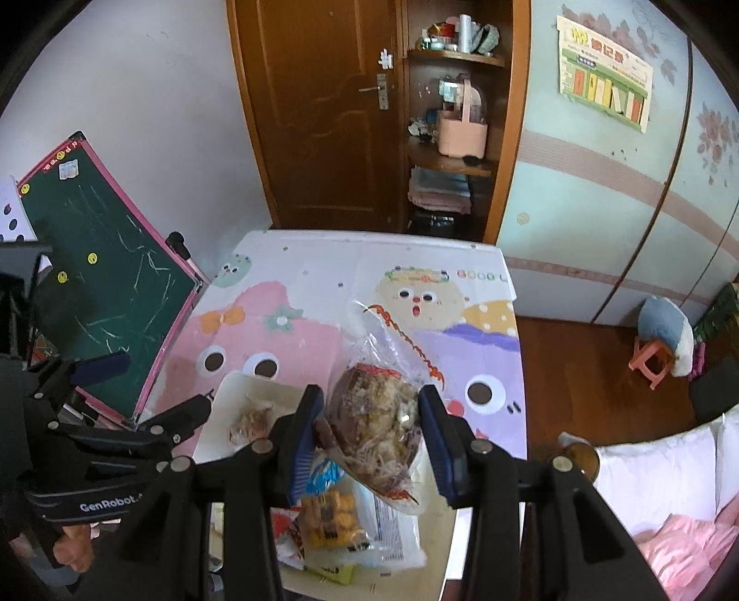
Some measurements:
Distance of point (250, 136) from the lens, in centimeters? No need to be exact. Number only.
129
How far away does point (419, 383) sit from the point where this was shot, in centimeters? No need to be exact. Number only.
12
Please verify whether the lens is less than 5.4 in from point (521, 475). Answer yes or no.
yes
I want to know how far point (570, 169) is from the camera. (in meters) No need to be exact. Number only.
0.68
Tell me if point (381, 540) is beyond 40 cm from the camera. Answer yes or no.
no
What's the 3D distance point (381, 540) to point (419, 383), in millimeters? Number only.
251
